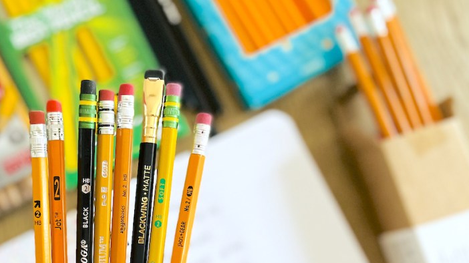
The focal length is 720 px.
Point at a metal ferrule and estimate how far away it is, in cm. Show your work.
Pixel: (152, 107)
Edge pixels: (149, 142), (154, 79)
Size in the image = √((154 - 149)² + (142 - 79)²) = 63 px
Actual size ≈ 2.6 cm
Distance from the camera = focal length × actual size / size in the image = 720 × 2.6 / 63 = 29.7 cm
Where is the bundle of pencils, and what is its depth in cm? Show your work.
Pixel: (387, 69)
Edge pixels: (365, 11), (412, 129)
Size in the image = √((412 - 365)² + (129 - 11)²) = 127 px
Actual size ≈ 8.0 cm
Distance from the camera = focal length × actual size / size in the image = 720 × 8.0 / 127 = 45.4 cm
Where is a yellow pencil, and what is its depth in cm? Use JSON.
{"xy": [158, 244], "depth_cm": 30.1}
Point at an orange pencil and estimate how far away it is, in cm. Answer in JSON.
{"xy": [119, 247], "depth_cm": 30.3}
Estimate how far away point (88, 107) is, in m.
0.293
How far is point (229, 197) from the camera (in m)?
0.477
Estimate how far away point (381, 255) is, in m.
0.485
